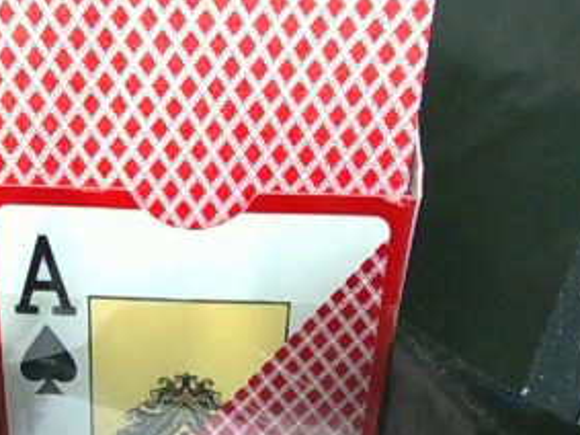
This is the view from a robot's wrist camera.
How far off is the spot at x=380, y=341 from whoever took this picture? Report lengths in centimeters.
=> It's 12.8 centimeters away.
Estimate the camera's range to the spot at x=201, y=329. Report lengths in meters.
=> Roughly 0.123 meters from the viewpoint.
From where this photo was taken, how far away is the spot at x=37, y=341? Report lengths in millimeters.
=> 121 millimeters.
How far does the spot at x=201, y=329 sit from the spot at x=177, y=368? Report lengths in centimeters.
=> roughly 0.8 centimeters
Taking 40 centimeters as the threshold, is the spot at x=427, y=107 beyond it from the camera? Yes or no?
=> no
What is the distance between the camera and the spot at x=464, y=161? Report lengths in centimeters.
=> Estimated at 20.8 centimeters.
